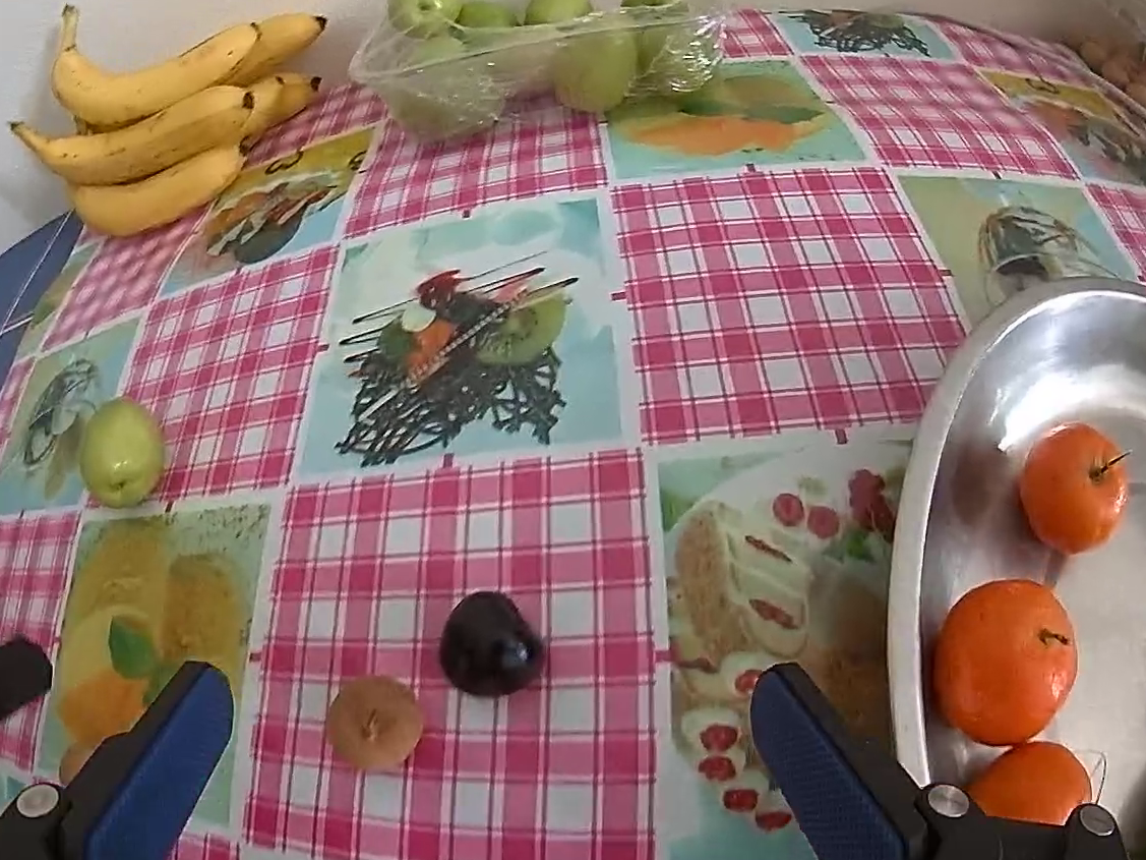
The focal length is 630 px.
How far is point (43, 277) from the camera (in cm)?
41.2
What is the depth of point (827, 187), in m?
0.206
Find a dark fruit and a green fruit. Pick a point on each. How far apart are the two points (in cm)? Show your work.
Dark fruit: at (492, 651), depth ≈ 15.1 cm
Green fruit: at (560, 3), depth ≈ 27.3 cm
Difference in the image plane ≈ 31.8 cm
Depth difference = 27.3 - 15.1 = 12.2 cm
Total distance = √(difference in the image plane² + depth difference²) = √(31.8² + 12.2²) = 34.1 cm
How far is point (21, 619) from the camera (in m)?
0.239
